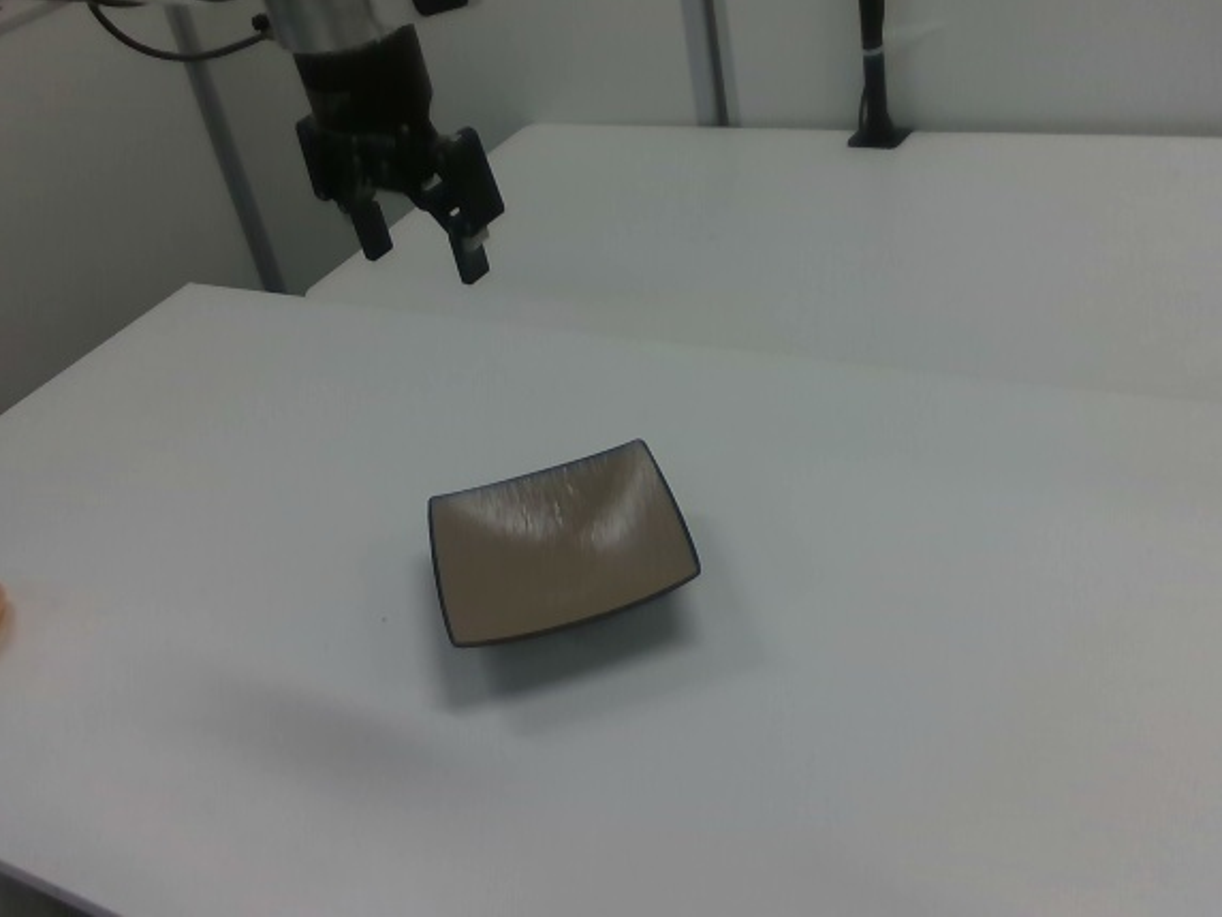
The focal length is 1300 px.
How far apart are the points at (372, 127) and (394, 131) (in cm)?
1.9
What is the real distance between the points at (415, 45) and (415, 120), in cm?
4.4
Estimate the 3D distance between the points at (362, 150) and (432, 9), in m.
0.113
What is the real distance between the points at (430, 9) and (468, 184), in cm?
10.4
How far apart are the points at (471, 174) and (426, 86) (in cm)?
6.1
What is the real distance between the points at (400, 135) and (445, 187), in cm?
4.4
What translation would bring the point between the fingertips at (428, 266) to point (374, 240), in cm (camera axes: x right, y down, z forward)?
-3.9, -1.9, 1.5
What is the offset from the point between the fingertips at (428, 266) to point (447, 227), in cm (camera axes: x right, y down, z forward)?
2.0, -1.8, -6.0
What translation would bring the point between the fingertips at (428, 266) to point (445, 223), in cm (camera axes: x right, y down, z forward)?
1.9, -2.0, -6.1
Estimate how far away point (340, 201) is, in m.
0.870
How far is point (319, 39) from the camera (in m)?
0.737
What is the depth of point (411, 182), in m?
0.805
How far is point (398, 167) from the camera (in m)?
0.804
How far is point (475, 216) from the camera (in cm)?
79.6
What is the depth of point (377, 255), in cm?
89.6
